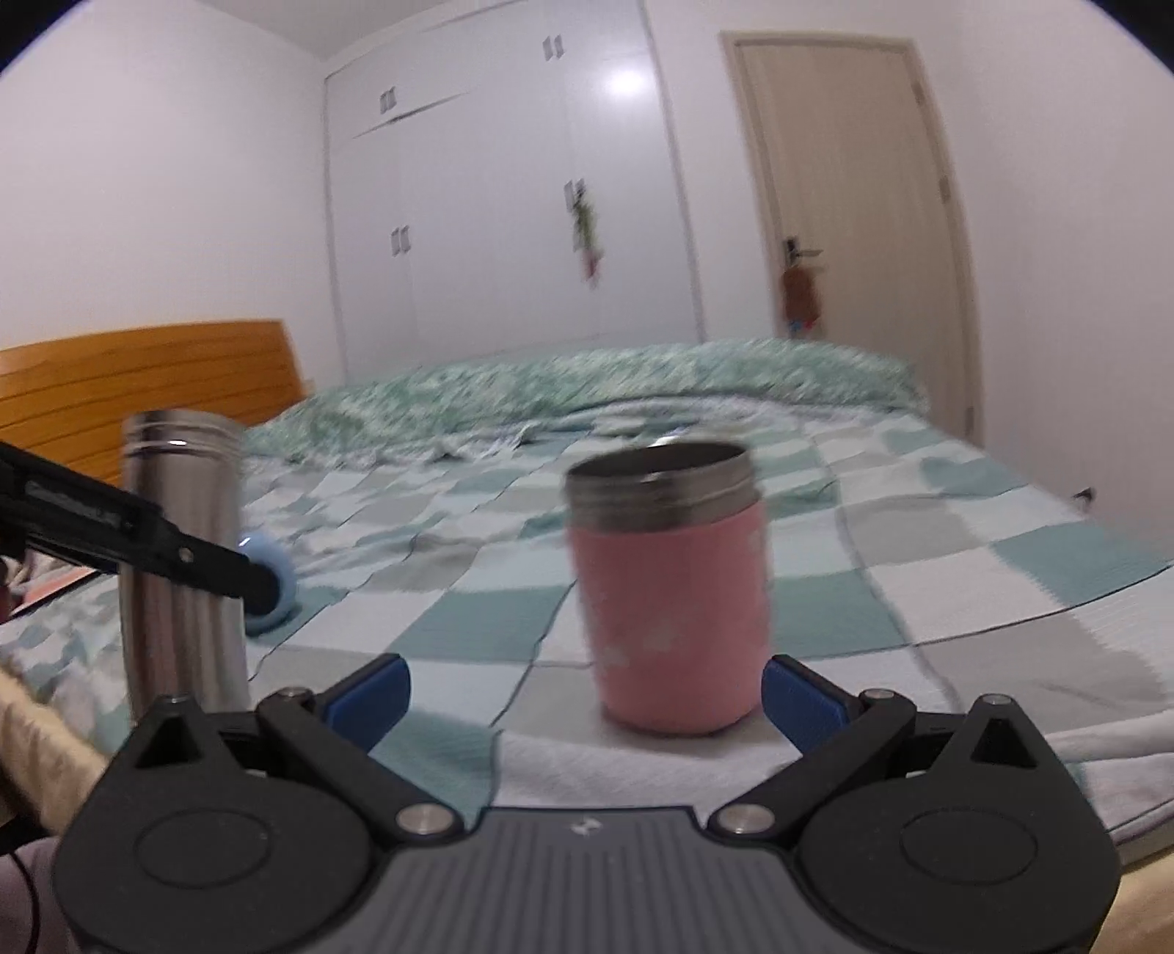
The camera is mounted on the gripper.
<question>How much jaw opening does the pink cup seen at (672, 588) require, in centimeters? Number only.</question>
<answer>8</answer>
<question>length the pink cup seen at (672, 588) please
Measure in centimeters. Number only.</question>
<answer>13</answer>
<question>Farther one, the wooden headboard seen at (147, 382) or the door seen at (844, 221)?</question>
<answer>door</answer>
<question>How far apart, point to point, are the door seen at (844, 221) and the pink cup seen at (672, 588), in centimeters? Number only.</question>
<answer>230</answer>
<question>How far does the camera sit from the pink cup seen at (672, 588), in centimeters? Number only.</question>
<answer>19</answer>
